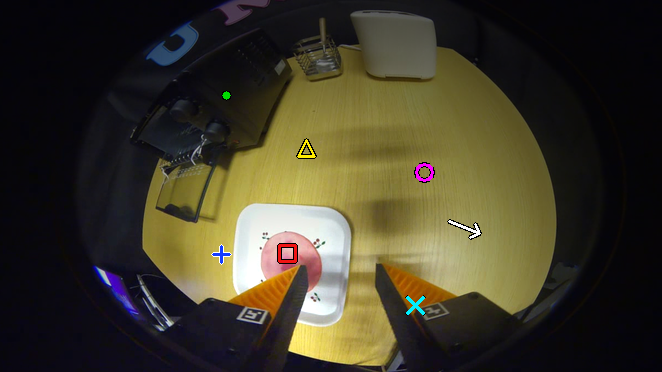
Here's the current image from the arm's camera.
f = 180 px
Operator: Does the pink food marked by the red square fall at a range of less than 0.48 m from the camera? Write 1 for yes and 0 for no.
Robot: 1
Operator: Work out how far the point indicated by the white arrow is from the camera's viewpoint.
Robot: Depth: 0.135 m.
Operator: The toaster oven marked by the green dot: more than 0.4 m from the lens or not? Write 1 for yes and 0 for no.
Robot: 0
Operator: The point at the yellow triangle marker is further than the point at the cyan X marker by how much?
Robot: 0.182 m behind.
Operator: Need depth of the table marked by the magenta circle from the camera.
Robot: It's about 0.181 m away.
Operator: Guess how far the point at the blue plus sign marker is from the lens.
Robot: Close to 0.242 m.
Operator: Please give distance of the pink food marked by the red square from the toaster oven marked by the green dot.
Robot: It's about 0.249 m.
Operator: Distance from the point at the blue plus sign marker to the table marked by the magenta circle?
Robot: 0.334 m
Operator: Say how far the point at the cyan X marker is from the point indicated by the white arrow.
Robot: It's about 0.132 m.
